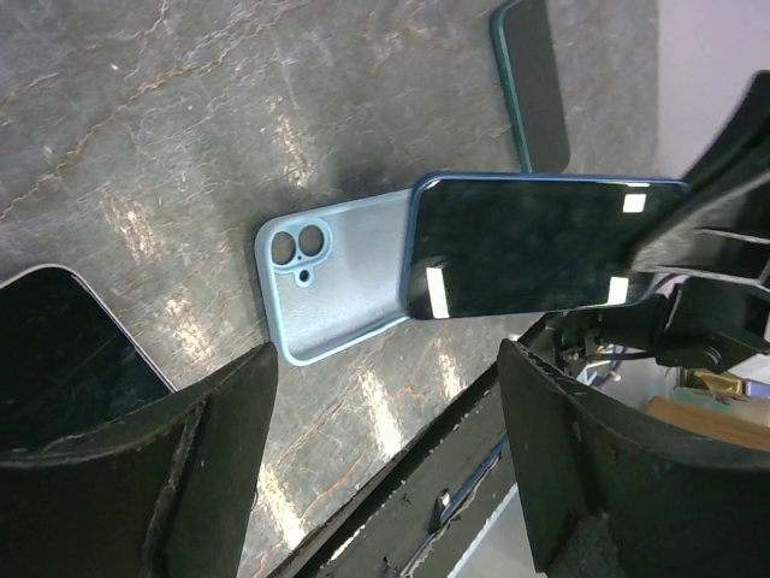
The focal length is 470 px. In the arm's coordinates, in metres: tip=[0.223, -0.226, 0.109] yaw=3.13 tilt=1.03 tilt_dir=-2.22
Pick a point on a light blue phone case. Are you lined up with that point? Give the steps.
Light blue phone case: at (330, 300)
Spot straight below the gripper: (235, 312)
Offset right in the picture ≈ 0.054 m
Offset up in the picture ≈ 0.001 m
Picture right, in the arm's axes = (cos(yaw), sin(yaw)) = (cos(3.13), sin(3.13)) = (-1.000, 0.012)
Picture up, in the arm's axes = (-sin(yaw), cos(yaw)) = (-0.012, -1.000)
Move = offset right * picture right + offset up * picture up = 0.054 * (-1.000, 0.012) + 0.001 * (-0.012, -1.000) = (-0.054, 0.000) m
New position = tip + move = (0.223, -0.226) + (-0.054, 0.000) = (0.169, -0.226) m
Distance to move = sqrt((-0.054)^2 + 0.000^2) = 0.054 m
Lined up (within 0.02 m)? 0.054 >= 0.02, so no
